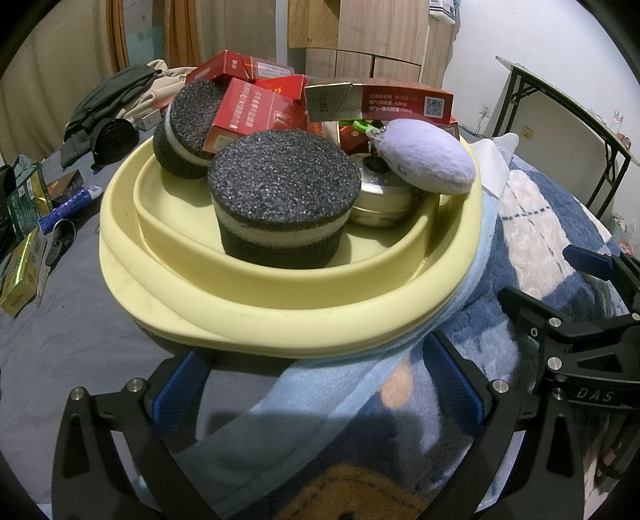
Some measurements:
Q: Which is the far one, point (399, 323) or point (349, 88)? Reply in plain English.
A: As for point (399, 323) and point (349, 88), the farther away is point (349, 88).
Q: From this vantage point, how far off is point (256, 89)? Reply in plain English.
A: The depth of point (256, 89) is 118 millimetres.
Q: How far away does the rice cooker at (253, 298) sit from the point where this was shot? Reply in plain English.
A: I can't spot any rice cooker.
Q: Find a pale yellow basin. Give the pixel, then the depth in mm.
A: (279, 315), 70 millimetres
